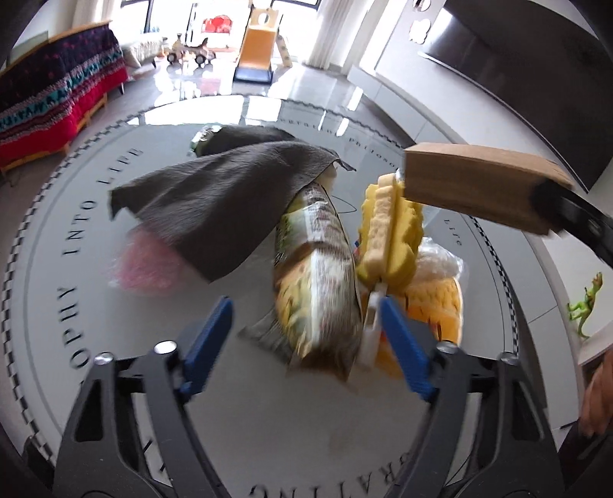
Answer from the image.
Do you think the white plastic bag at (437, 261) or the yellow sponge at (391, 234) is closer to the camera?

The yellow sponge.

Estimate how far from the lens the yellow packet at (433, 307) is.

Around 15.6 cm.

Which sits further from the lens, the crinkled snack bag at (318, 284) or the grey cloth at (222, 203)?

The grey cloth.

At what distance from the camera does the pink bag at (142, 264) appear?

Around 13.6 cm.

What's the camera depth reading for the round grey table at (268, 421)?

Around 13.5 cm.

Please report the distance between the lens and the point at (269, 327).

Around 17.2 cm.

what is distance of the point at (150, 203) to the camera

Around 14.0 cm.

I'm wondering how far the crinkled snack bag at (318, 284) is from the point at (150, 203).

Around 12.9 cm.

